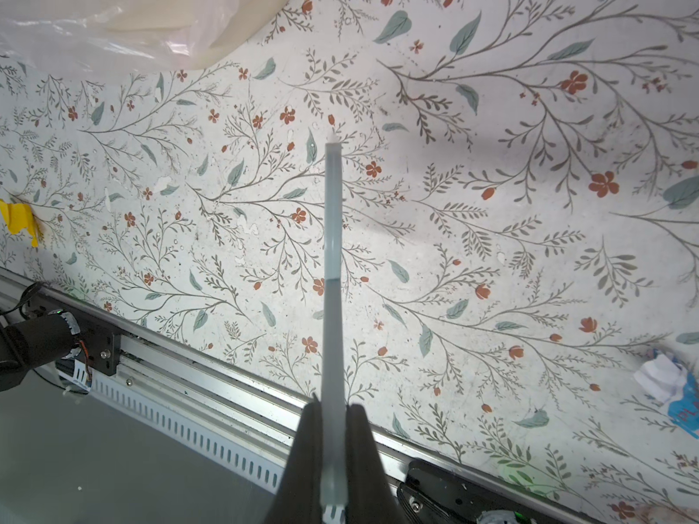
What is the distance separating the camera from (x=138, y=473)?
43.0cm

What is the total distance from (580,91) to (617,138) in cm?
4.2

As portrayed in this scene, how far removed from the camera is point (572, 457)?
0.264 metres

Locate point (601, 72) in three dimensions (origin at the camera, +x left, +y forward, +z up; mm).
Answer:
(-186, 224, 132)

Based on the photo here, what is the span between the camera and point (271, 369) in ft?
1.115

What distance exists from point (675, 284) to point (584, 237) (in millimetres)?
66

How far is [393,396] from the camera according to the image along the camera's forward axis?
30.2 centimetres

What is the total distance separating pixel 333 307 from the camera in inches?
4.83

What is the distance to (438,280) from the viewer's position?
27.5 centimetres

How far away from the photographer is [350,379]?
1.026 feet

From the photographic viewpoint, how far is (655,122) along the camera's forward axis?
8.65 inches

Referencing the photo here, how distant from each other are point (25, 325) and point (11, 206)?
0.614 ft

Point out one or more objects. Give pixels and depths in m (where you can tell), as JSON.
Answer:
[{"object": "white scrap", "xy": [662, 379], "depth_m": 0.225}, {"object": "brush", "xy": [332, 249]}]

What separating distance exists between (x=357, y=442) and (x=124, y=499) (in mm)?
597

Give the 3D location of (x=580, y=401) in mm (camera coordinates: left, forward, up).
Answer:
(-192, 257, -109)

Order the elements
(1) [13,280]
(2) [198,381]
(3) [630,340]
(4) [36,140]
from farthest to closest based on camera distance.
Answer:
1. (1) [13,280]
2. (4) [36,140]
3. (2) [198,381]
4. (3) [630,340]

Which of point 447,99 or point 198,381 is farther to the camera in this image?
point 198,381

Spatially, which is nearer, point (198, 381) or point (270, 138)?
point (270, 138)
